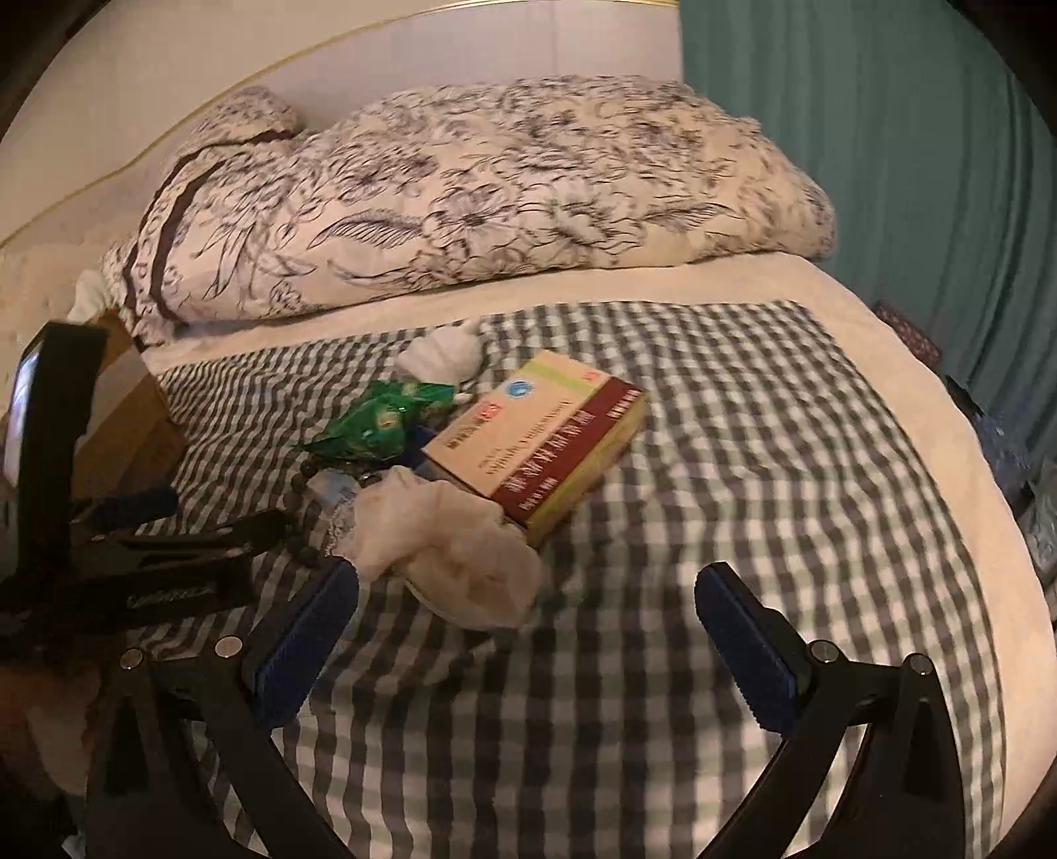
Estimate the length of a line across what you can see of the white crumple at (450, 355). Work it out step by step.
Actual size ≈ 6.2 cm
Edges: (395, 371), (483, 347)
Size in pixels = √((483 - 395)² + (371 - 347)²) = 91 px
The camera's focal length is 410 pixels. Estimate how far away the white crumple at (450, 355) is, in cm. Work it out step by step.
Distance = focal length · actual size / size in pixels = 410 · 6.2 / 91 = 27.9 cm
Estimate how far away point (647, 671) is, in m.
0.14
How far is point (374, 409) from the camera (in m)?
0.20
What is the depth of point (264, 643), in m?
0.07
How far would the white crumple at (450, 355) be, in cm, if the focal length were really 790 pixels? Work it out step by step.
Distance = focal length · actual size / size in pixels = 790 · 6.2 / 91 = 53.8 cm
